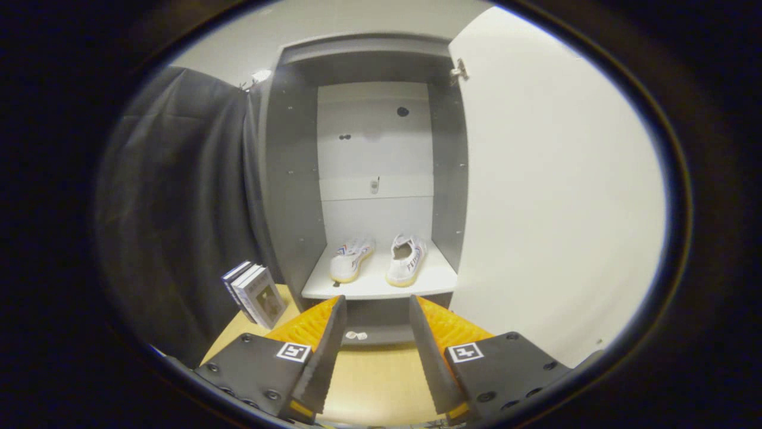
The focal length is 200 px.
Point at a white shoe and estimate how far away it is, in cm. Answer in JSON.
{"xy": [408, 246], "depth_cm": 47.3}
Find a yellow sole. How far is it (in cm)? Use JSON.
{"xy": [342, 280], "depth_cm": 38.4}
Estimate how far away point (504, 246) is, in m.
0.24
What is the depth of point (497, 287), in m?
0.25
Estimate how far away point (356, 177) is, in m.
0.57
